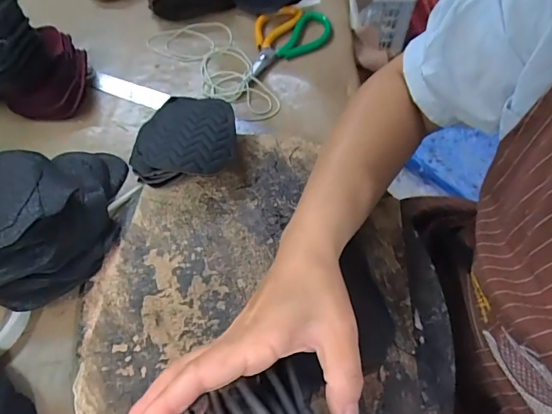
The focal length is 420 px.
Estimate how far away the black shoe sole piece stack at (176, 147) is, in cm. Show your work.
Endpoints: (132, 148), (236, 148)
True size ≈ 10.6 cm
Size in pixels = 236 − 132 = 104 px
Depth = focal length × true size / size in pixels = 420 × 10.6 / 104 = 42.8 cm
